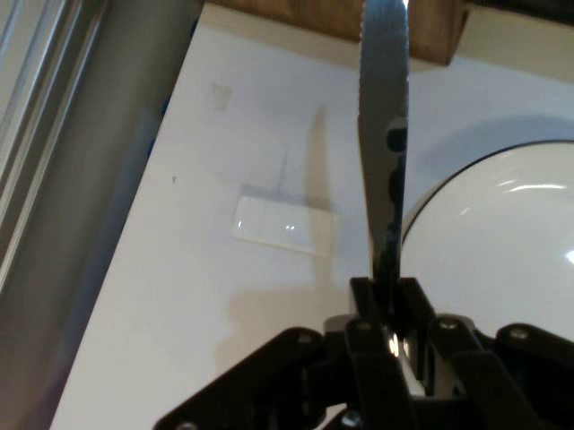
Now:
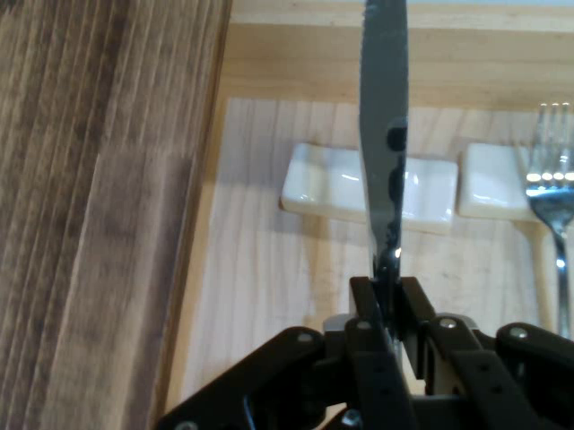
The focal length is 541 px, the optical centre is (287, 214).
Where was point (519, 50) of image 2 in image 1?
out of view
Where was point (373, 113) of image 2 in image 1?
moved
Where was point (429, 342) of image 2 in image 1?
on the gripper
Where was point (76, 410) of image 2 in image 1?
out of view
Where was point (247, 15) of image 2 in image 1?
out of view
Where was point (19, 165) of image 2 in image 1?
out of view
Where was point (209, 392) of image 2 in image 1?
on the gripper
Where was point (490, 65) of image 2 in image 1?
out of view
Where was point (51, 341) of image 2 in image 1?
out of view
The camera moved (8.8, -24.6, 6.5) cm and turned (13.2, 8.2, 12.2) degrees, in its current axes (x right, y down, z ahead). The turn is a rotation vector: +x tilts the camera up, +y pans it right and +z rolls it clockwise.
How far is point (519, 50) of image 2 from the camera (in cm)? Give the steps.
Match in image 1: out of view, so can't triangulate
Depth by eye: about 29.3 cm
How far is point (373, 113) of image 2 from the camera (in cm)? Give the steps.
Match in image 1: it moved, so can't triangulate
Depth by eye: about 15.3 cm
